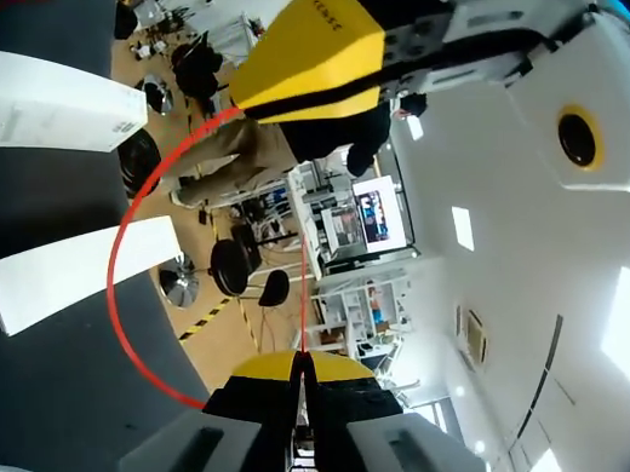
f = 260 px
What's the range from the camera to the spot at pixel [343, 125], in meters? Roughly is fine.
1.11
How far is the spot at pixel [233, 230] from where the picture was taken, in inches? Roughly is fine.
90
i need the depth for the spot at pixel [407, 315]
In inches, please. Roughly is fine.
180
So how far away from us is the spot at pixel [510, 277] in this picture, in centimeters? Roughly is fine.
210
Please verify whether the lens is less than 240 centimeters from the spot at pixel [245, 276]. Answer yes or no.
yes
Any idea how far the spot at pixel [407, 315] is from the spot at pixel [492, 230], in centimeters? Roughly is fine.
273
